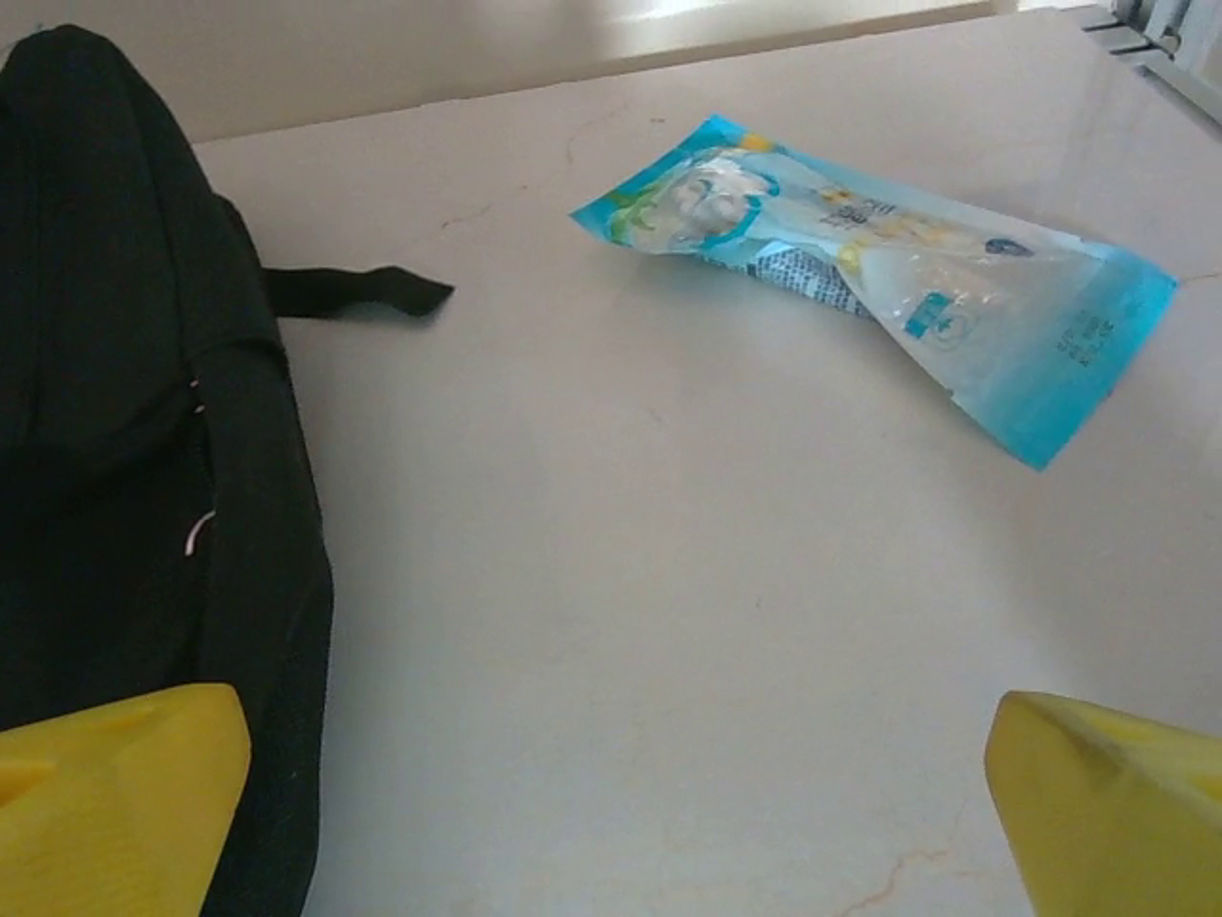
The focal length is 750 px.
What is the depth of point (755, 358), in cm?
23.2
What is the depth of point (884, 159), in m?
0.297
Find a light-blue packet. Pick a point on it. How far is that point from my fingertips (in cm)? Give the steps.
Where the fingertips would meet: at (617, 727), depth ≈ 9.4 cm
Light-blue packet: at (898, 268), depth ≈ 22.1 cm
Forward = object depth - fingertip depth = 22.1 - 9.4 = 12.7 cm
Right of the fingertips ≈ 8.6 cm
Down from the fingertips ≈ -9.0 cm
Total distance = √(forward² + right² + down²) = √(12.7² + 8.6² + (-9.0)²) = 17.8 cm
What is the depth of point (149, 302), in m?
0.173
